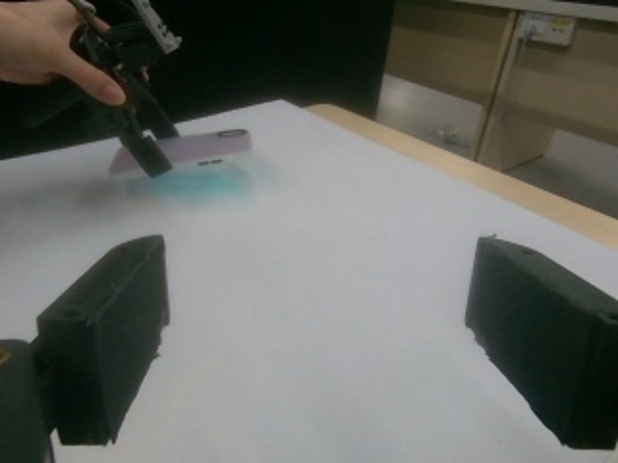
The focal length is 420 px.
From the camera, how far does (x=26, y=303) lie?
11.49 inches

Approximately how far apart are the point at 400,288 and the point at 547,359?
0.249 metres

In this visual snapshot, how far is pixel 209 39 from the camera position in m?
1.167

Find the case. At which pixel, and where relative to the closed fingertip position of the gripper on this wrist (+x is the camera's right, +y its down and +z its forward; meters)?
(194, 151), offset (-0.117, -0.089, 0.302)

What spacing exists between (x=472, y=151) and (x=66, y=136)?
5.187ft

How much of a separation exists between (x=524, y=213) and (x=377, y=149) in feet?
0.616

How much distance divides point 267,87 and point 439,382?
1.269 m

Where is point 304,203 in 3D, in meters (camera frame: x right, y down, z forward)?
(-0.006, -0.028, 0.424)

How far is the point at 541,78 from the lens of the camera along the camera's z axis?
154.6 centimetres

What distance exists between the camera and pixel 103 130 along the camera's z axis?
13.86 inches

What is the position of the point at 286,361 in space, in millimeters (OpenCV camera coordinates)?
(-15, 83, 265)

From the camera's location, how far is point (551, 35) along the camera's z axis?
1466mm

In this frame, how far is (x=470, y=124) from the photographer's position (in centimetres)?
244.1

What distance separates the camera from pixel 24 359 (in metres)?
0.058

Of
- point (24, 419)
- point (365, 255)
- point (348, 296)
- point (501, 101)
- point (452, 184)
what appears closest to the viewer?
point (24, 419)

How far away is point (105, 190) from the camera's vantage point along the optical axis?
1.401 ft

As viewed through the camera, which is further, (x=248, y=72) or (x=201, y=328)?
(x=248, y=72)

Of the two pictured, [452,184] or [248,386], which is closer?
[248,386]
